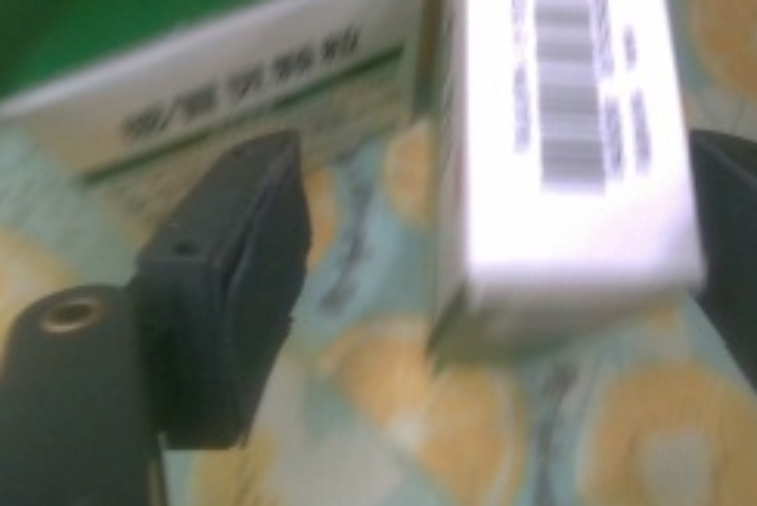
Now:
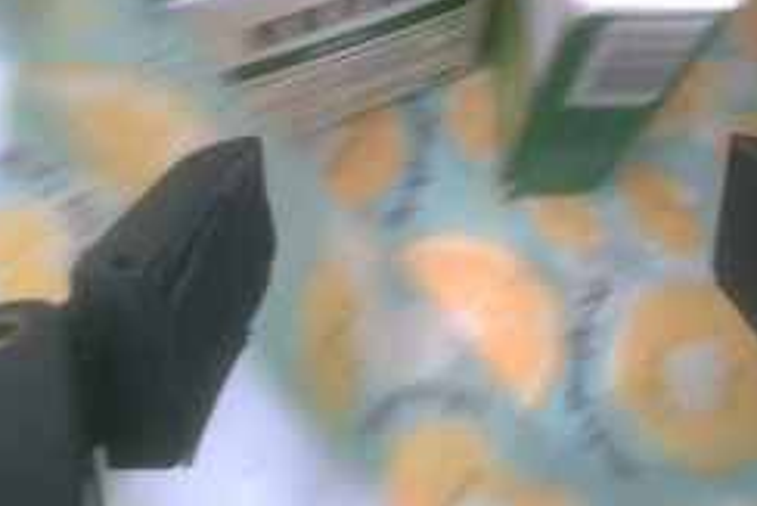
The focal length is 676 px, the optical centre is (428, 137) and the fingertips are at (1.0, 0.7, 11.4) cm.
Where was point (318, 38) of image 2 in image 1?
[208, 120]
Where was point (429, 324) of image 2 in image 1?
[373, 438]
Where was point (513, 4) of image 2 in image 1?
[443, 50]
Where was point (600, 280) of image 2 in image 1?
[564, 364]
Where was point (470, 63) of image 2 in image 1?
[407, 115]
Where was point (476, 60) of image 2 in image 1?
[413, 112]
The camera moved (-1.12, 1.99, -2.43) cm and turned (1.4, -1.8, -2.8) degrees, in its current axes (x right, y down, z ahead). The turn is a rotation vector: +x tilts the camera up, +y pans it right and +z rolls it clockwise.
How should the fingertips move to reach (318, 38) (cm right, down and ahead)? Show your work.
Same point in image 1: (208, 120)
Lens distortion: small
Without the rotation = (208, 120) rotated by (-1.4, 1.8, 2.8) degrees = (232, 126)
Shift in y = 126 - 38 = 88 px
Pixels from centre = 126 - 137 = -11 px
Depth = (focal length × move down - pixels from centre × move ahead) / shift = (676 × 1.99 - (-11) × (-2.43)) / 88 = (1345.24 - 26.73) / 88 = 1318.51 / 88 = 15.0 cm
Right of the camera = (x - centre x) × depth / focal length = (318 - 428) × 15.0 / 676 = -2.4 cm
Down from the camera = (y - centre y) × depth / focal length = (38 - 137) × 15.0 / 676 = -2.2 cm
Offset = (right, down, depth) - fingertips = (-2.4, -2.2, 15.0) - (1.0, 0.7, 11.4) = (-3.4, -2.9, 3.6) cm
Between the fingers? no
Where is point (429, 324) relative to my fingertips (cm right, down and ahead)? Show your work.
Same point in image 1: (373, 438)
Lens distortion: small
Without the rotation = (373, 438) rotated by (-1.4, 1.8, 2.8) degrees = (379, 455)
Shift in y = 455 - 324 = 131 px
Pixels from centre = 455 - 137 = 318 px
Depth = (focal length × move down - pixels from centre × move ahead) / shift = (676 × 1.99 - 318 × (-2.43)) / 131 = (1345.24 - (-772.74)) / 131 = 2117.98 / 131 = 16.2 cm
Right of the camera = (x - centre x) × depth / focal length = (429 - 428) × 16.2 / 676 = 0.0 cm
Down from the camera = (y - centre y) × depth / focal length = (324 - 137) × 16.2 / 676 = 4.5 cm
Offset = (right, down, depth) - fingertips = (0.0, 4.5, 16.2) - (1.0, 0.7, 11.4) = (-1.0, 3.8, 4.8) cm
Between the fingers? no
